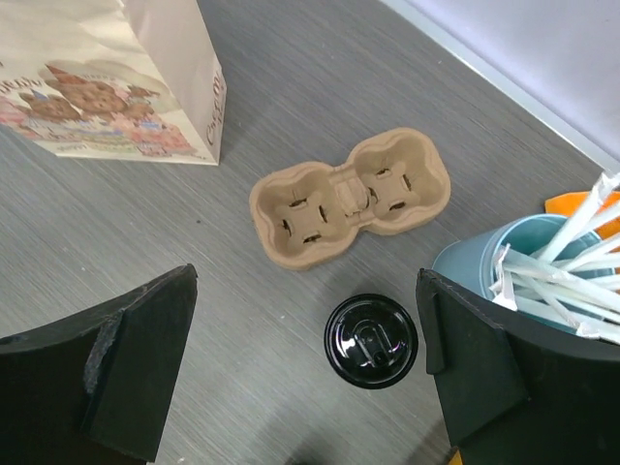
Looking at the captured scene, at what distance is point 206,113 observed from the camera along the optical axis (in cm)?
41.5

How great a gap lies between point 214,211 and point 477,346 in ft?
1.363

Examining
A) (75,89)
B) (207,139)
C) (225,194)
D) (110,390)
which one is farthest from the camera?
(225,194)

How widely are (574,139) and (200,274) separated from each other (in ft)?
1.695

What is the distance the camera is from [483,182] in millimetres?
484

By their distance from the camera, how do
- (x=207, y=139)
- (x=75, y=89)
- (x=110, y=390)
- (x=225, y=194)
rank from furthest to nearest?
(x=225, y=194) → (x=207, y=139) → (x=75, y=89) → (x=110, y=390)

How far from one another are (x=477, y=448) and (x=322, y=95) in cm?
47.0

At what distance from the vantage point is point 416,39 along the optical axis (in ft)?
1.699

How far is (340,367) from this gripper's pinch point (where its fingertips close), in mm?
247

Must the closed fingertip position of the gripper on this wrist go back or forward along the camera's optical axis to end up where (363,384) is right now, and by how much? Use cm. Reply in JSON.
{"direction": "forward", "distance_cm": 21.0}

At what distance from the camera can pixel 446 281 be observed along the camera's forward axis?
0.415 feet

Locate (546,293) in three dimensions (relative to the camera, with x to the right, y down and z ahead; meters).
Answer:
(0.197, 0.051, 0.315)

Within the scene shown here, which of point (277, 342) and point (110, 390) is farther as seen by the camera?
point (277, 342)

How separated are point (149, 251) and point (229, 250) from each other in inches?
3.84

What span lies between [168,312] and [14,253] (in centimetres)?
46.7

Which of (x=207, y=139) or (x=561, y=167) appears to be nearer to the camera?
(x=207, y=139)

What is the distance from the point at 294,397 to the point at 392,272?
0.614 feet

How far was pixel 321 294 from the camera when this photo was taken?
457mm

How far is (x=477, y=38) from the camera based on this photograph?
513 mm

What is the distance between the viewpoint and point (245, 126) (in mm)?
493

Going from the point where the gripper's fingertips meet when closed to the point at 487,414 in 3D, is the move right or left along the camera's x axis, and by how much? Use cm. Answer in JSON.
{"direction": "right", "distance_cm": 4.4}

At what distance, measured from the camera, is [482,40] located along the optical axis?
51.0 cm

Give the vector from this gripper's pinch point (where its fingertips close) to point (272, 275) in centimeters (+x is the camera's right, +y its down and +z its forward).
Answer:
(-4.4, 3.5, 31.1)

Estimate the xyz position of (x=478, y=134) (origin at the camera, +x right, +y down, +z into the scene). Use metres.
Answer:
(0.219, -0.128, 0.495)

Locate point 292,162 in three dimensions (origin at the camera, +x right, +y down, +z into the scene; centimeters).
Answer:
(-2.5, -8.9, 48.5)

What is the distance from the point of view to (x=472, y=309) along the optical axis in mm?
99
